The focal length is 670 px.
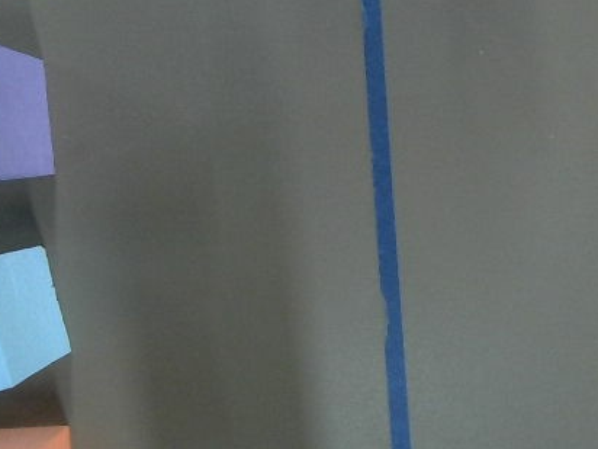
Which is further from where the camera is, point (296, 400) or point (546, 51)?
point (296, 400)

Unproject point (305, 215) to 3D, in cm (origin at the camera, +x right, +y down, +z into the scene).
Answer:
(0.3, -0.5, 34.9)

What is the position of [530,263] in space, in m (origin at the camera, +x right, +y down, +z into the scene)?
(0.118, 0.020, 0.338)

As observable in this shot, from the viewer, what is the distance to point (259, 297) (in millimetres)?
355

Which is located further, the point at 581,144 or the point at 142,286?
the point at 142,286

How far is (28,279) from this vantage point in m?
0.345

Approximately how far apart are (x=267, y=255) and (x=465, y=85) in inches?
5.28

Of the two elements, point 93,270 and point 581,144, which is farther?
point 93,270

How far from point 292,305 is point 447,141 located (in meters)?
0.117

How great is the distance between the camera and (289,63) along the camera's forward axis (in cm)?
34.3

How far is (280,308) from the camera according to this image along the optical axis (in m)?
0.354

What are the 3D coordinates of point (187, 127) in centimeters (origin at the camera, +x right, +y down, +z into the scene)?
(-5.8, -5.1, 35.2)

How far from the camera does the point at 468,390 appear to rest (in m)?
0.347

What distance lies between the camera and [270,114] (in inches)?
13.64

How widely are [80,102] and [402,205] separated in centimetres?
17.8

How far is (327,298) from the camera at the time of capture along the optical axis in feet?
1.152

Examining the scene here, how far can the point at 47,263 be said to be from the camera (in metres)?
0.364

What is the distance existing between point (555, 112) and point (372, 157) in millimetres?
95

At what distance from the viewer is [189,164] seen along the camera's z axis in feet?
1.159

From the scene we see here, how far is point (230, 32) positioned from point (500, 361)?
21.9cm

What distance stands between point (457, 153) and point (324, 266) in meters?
0.090
